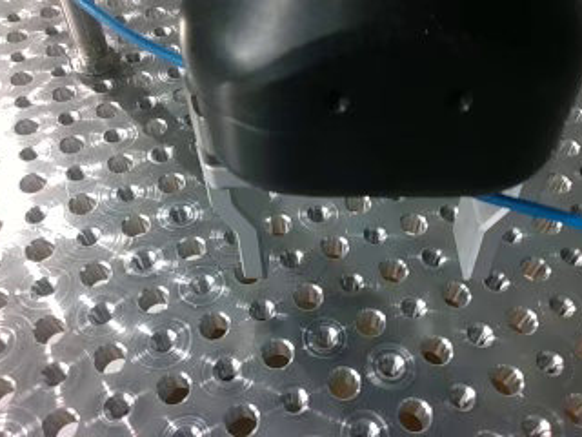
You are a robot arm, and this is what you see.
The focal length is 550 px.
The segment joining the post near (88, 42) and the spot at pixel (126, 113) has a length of 30 mm.
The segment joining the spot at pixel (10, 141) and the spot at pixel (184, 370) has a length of 111 mm.
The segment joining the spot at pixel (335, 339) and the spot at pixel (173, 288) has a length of 50 mm.
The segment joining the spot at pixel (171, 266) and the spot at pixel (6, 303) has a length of 47 mm.
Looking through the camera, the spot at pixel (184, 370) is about 150 mm away.
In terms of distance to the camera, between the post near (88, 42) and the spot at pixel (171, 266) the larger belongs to the post near (88, 42).
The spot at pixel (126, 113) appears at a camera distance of 212 mm.
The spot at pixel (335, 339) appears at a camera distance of 156 mm.
